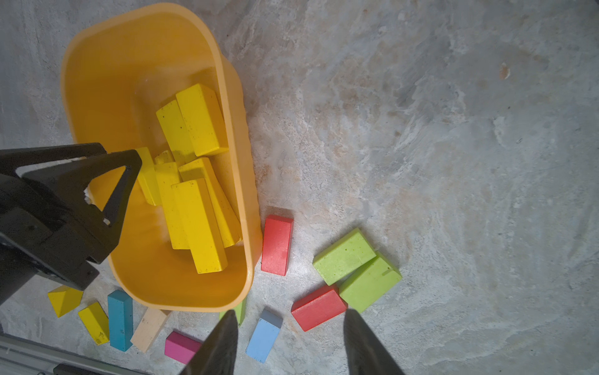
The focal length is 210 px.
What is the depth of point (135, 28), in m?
0.17
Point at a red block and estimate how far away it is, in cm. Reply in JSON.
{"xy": [321, 305], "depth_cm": 23.6}
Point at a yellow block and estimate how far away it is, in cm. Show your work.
Pixel: (192, 197)
Edge pixels: (187, 181), (214, 271)
Apparent size = sqrt((214 - 187)**2 + (271 - 181)**2) = 94 px
Physical size ~ 8.9 cm
Depth = focal length * physical size / apparent size = 210 * 8.9 / 94 = 19.9 cm
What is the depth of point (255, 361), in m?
0.29
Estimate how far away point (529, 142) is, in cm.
17.9
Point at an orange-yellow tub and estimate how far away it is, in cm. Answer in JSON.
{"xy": [140, 56], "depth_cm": 20.7}
